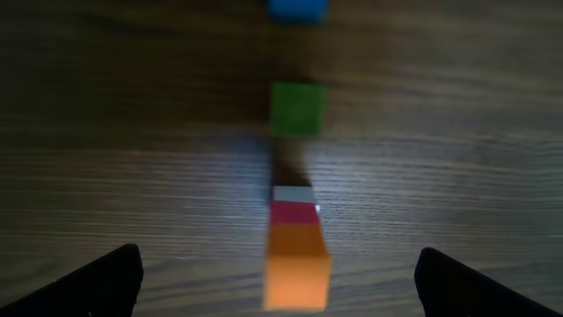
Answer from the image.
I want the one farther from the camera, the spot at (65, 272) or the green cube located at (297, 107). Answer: the spot at (65, 272)
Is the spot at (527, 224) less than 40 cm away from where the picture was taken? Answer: yes
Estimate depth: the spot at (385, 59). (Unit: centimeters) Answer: 16.1 cm
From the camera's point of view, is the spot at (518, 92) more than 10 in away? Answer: no
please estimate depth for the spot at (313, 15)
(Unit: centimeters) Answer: 13.1 cm
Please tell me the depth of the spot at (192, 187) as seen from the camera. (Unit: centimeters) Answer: 18.4 cm
